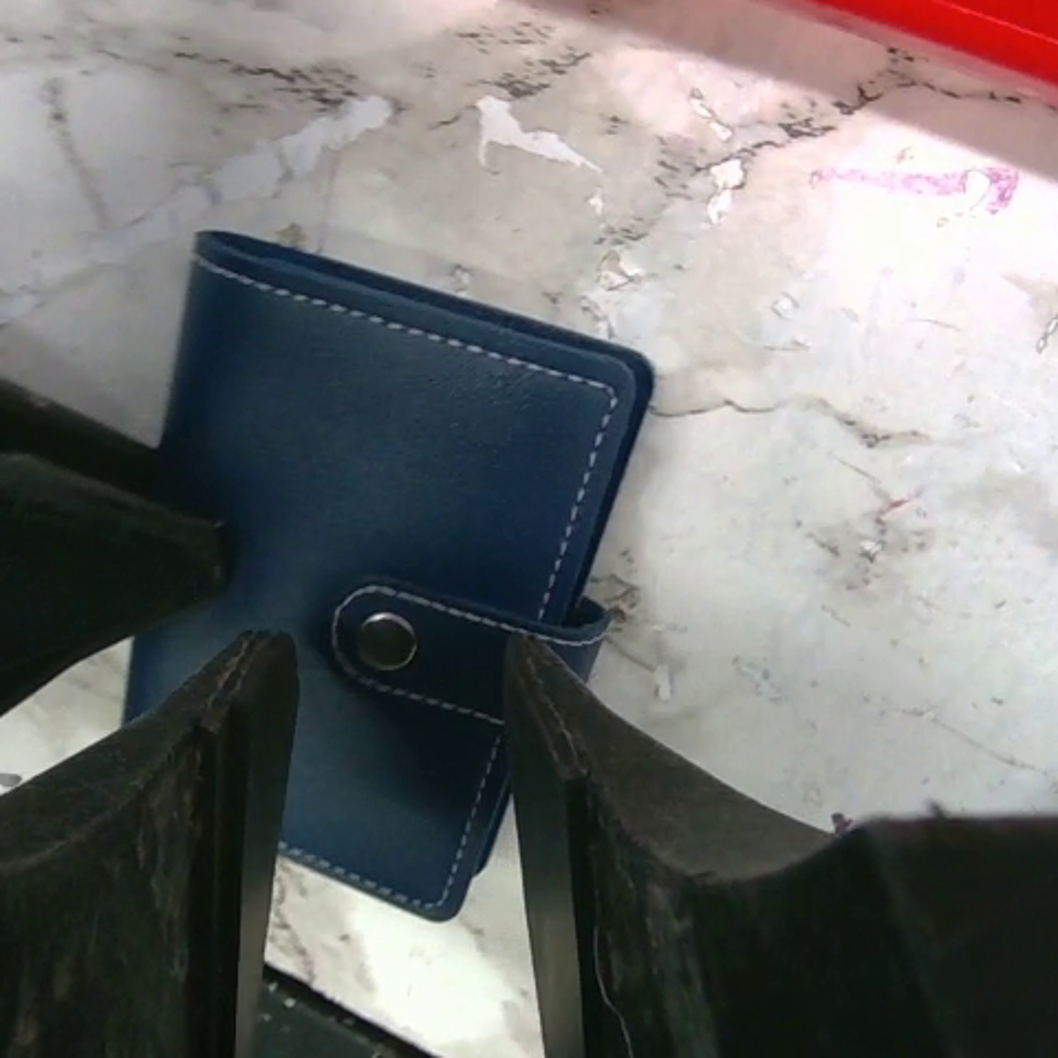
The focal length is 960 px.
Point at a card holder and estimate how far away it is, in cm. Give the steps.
Position in the image: (400, 428)
Edge pixels: (233, 557), (608, 627)
Size in the image = sqrt((608 - 233)**2 + (627 - 557)**2) = 381 px
True size ~ 6.3 cm
Depth = focal length * true size / size in the image = 960 * 6.3 / 381 = 15.9 cm
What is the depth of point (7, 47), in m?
0.162
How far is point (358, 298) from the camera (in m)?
0.142
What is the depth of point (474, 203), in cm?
14.9
